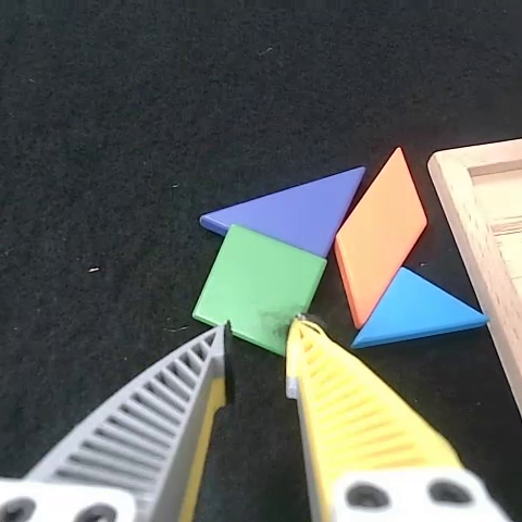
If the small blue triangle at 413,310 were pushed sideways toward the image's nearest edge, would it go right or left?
right
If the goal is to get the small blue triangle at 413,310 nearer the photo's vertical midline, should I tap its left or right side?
right
